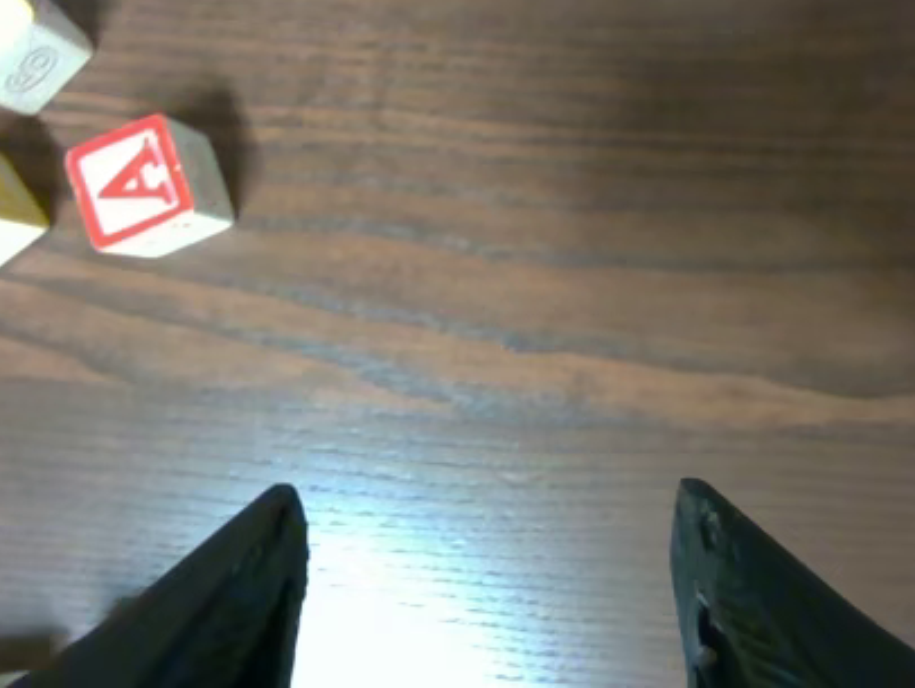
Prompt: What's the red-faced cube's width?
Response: about 3.9 cm

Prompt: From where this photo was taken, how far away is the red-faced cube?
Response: about 19.7 cm

